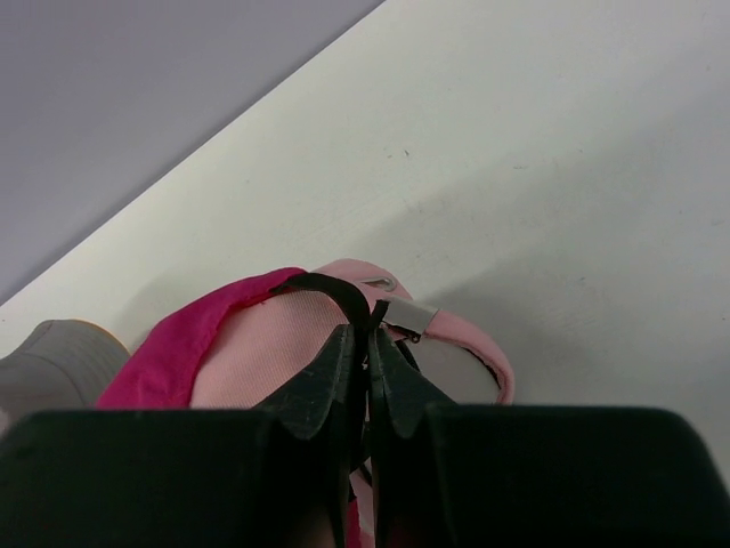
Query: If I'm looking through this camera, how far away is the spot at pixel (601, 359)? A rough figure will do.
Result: approximately 31 centimetres
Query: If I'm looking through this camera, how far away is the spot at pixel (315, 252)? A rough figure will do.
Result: approximately 45 centimetres
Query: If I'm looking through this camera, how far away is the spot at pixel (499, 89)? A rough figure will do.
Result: approximately 38 centimetres
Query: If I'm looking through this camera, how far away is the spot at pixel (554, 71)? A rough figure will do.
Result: approximately 36 centimetres
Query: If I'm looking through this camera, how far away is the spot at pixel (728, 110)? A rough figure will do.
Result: approximately 30 centimetres
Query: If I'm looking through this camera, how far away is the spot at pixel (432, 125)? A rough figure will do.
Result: approximately 41 centimetres
